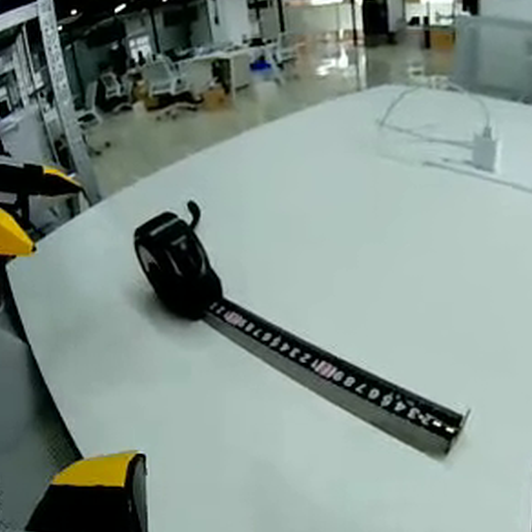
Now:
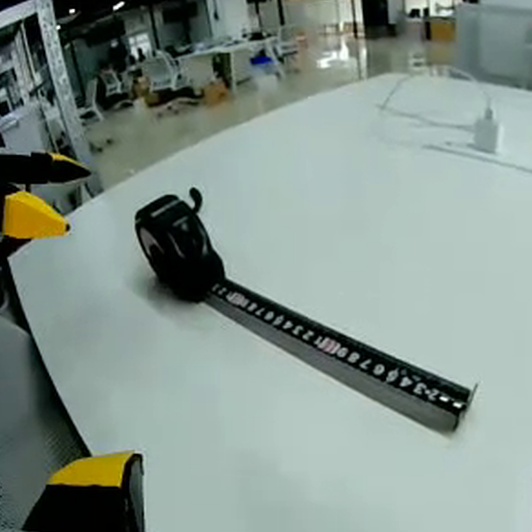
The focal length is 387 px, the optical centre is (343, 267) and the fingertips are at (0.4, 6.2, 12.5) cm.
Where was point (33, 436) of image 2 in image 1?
[31, 444]
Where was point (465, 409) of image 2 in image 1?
[457, 433]
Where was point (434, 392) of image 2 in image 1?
[427, 417]
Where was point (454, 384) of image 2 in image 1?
[447, 410]
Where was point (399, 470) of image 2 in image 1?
[393, 492]
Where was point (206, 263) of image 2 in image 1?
[204, 282]
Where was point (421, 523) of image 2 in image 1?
out of view
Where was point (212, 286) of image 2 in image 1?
[210, 305]
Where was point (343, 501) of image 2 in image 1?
[337, 520]
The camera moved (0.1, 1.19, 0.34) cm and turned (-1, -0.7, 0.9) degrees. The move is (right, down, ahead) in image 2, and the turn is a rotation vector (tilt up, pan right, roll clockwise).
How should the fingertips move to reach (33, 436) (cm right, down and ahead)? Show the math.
Same point in image 1: (31, 444)
Lens distortion: too large to triangulate
Depth ≈ 20.5 cm
Right of the camera ≈ -24.0 cm
Down from the camera ≈ 13.0 cm
From the fingertips = (right, down, depth) − fingertips = (-24.0, 13.0, 20.5) − (0.4, 6.2, 12.5) = (-24.4, 6.8, 8.0) cm
Between the fingers? no
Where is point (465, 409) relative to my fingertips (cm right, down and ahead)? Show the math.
Same point in image 1: (457, 433)
Lens distortion: too large to triangulate
Depth ≈ 21.5 cm
Right of the camera ≈ 7.4 cm
Down from the camera ≈ 8.6 cm
From the fingertips = (right, down, depth) − fingertips = (7.4, 8.6, 21.5) − (0.4, 6.2, 12.5) = (7.0, 2.4, 9.0) cm
Between the fingers? no
